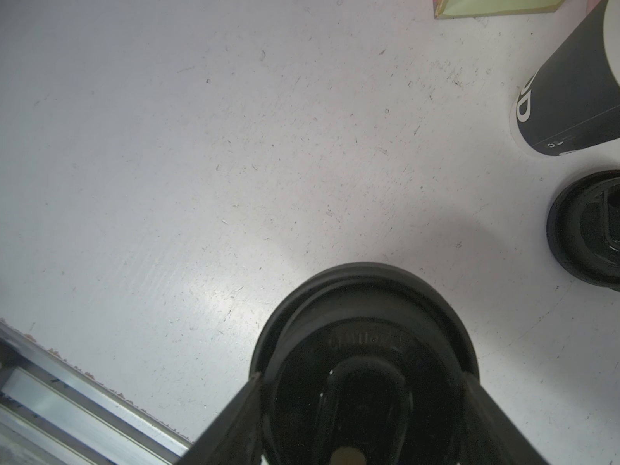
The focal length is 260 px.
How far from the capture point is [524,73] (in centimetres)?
20.3

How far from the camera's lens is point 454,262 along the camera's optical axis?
201 mm

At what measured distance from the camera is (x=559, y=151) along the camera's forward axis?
17.2 centimetres

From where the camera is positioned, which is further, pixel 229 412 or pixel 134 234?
pixel 134 234

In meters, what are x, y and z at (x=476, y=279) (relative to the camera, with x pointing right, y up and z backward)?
(0.140, -0.037, -0.198)

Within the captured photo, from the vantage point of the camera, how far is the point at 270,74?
0.23 meters

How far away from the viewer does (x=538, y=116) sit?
0.540ft

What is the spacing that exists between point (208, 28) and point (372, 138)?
163 millimetres

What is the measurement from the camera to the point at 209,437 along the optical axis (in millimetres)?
64

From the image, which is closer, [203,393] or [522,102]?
[522,102]

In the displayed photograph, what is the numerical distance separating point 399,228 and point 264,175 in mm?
120

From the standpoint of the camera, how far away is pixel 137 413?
0.23 m

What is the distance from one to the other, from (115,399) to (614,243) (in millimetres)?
409

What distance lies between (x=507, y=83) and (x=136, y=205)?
32.8 centimetres

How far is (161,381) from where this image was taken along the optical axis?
9.07 inches

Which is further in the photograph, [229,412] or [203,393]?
[203,393]

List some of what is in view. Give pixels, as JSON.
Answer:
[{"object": "small black paper takeout coffee", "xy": [364, 317]}]

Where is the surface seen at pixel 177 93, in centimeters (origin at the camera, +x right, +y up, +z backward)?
(-10.6, 10.7, -24.3)
